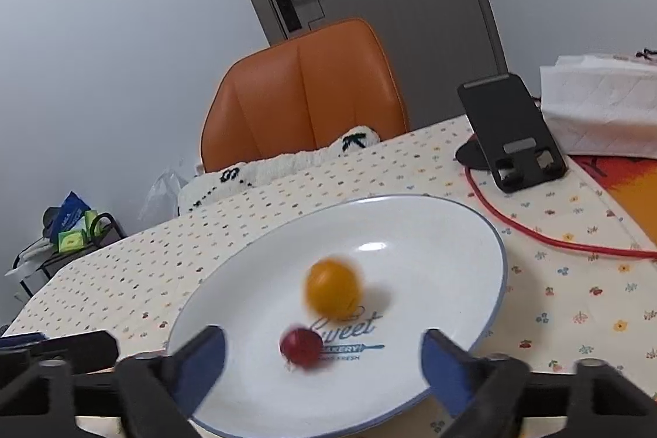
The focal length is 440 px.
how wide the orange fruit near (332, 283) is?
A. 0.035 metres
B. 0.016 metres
A.

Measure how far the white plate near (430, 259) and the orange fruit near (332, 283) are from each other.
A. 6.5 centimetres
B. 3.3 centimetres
A.

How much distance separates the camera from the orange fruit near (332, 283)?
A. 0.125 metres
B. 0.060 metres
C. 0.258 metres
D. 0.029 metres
C.

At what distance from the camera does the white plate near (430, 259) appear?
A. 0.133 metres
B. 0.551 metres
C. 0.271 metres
C.

